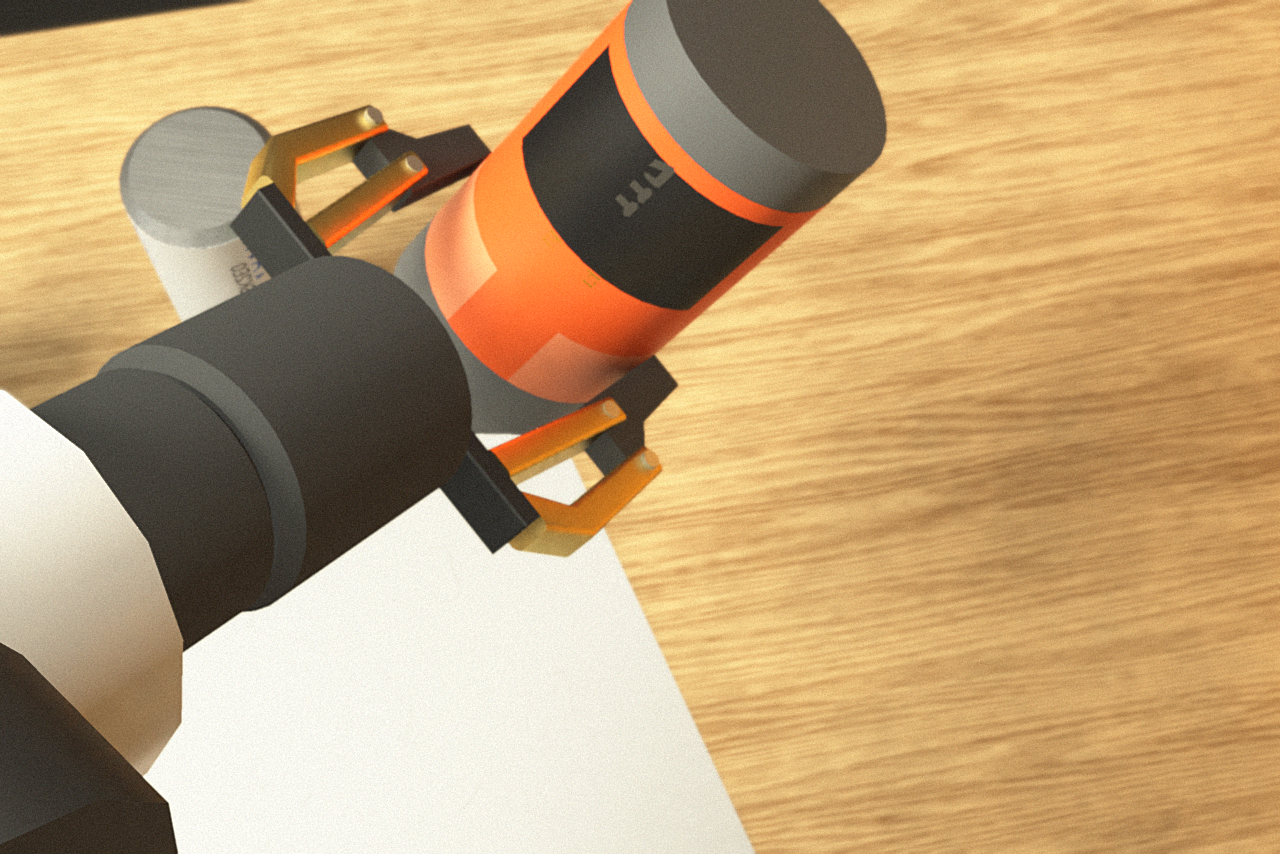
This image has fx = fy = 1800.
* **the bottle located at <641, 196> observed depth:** 396 millimetres.
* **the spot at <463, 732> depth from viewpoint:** 644 millimetres.
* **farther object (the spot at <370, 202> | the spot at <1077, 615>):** The spot at <1077, 615>.
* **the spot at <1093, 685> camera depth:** 653 millimetres.
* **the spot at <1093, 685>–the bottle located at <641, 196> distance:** 338 millimetres.
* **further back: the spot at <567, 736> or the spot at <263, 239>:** The spot at <567, 736>.
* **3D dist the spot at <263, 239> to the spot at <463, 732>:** 292 millimetres.
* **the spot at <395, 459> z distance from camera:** 357 millimetres.
